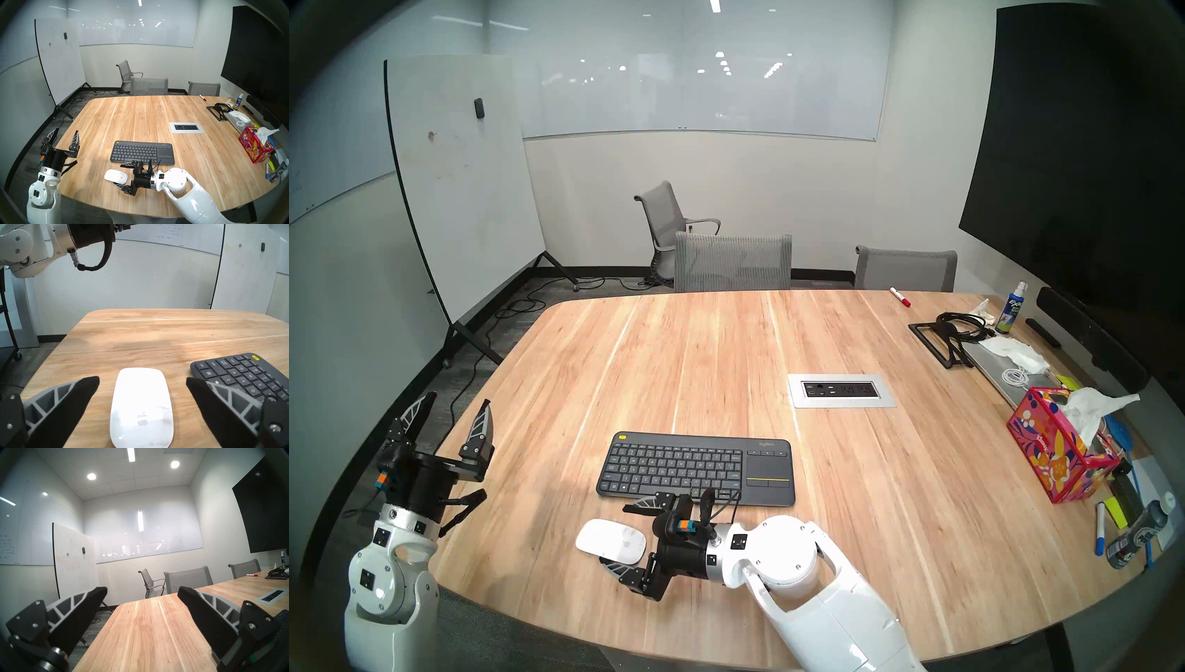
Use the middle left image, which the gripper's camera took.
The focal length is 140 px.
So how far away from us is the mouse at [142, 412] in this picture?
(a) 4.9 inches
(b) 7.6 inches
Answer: a
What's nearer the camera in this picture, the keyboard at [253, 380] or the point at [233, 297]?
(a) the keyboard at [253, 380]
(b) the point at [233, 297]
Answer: a
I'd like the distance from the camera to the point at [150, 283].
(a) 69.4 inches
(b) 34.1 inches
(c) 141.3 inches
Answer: a
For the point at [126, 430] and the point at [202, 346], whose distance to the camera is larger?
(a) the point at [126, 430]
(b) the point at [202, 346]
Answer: b
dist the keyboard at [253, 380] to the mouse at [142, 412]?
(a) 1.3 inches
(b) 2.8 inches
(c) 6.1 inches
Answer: c
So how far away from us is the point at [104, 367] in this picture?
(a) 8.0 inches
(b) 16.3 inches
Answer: a
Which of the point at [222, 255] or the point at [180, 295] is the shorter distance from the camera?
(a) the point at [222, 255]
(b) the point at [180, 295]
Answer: a
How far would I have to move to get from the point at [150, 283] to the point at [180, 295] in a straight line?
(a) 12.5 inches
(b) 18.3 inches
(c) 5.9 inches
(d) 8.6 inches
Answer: b
